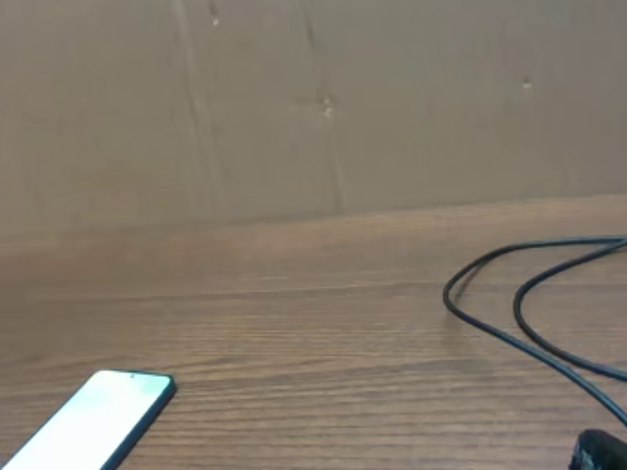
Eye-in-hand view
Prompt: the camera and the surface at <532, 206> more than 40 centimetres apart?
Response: Yes

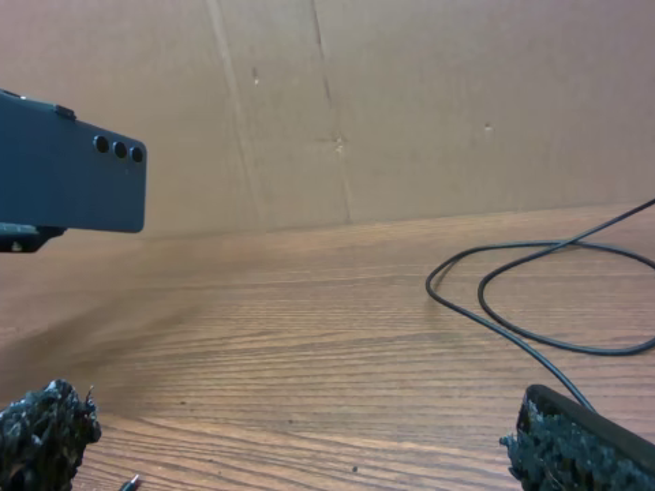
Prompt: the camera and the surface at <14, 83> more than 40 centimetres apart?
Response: Yes

